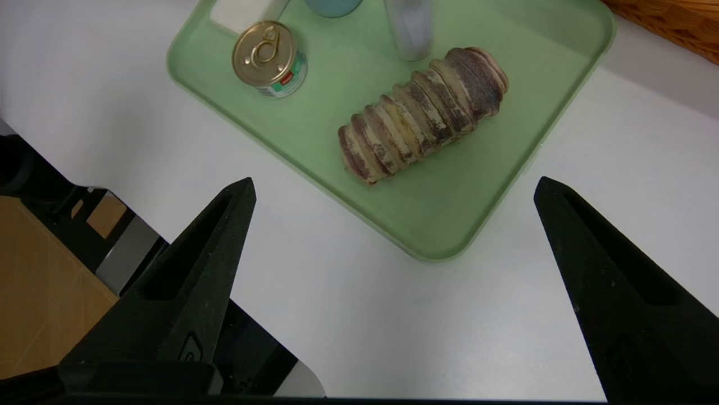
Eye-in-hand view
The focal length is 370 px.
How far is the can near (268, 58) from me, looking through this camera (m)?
0.345
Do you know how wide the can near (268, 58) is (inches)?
2.9
